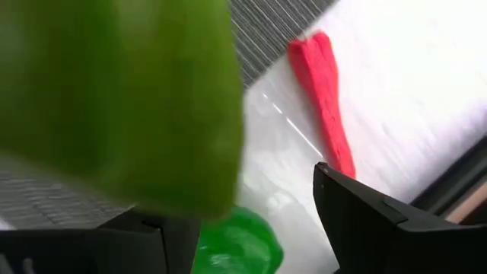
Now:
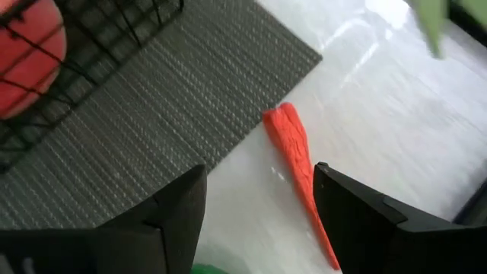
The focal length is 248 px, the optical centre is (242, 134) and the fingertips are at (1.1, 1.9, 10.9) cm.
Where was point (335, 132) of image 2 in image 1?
[368, 68]
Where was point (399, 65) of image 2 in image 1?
out of view
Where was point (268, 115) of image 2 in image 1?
[297, 46]
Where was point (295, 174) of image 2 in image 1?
[323, 115]
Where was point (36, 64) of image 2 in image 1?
out of view
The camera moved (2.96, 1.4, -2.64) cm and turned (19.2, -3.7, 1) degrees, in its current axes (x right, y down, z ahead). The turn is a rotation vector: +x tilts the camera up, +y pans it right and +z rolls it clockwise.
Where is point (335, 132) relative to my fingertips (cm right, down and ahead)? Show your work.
Match in image 1: (368, 68)
Lens distortion: small
Without the rotation = (368, 68) rotated by (-19.2, 3.7, -1) degrees = (384, 150)
Shift in x = 384 − 335 = 49 px
Pixels from centre = 384 − 242 = 142 px
Depth = (focal length × move right − pixels from centre × move ahead) ÷ shift = (248 × 2.96 − 142 × (-2.64)) ÷ 49 = (734.08 − (-374.88)) ÷ 49 = 1108.96 ÷ 49 = 22.6 cm
Right of the camera = (x − centre x) × depth ÷ focal length = (335 − 242) × 22.6 ÷ 248 = 8.5 cm
Down from the camera = (y − centre y) × depth ÷ focal length = (132 − 134) × 22.6 ÷ 248 = -0.2 cm
Offset = (right, down, depth) − fingertips = (8.5, -0.2, 22.6) − (1.1, 1.9, 10.9) = (7.4, -2.1, 11.7) cm
Would the fingertips close on that exact spot? no
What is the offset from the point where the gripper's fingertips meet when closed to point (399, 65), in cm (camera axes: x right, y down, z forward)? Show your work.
Match in image 1: out of view, so can't triangulate
Estimated depth ≈ 24.1 cm
Right of the camera ≈ 15.4 cm
Down from the camera ≈ -6.8 cm
Offset = (right, down, depth) − fingertips = (15.4, -6.8, 24.1) − (1.1, 1.9, 10.9) = (14.3, -8.7, 13.2) cm
Would the fingertips close on that exact spot? no
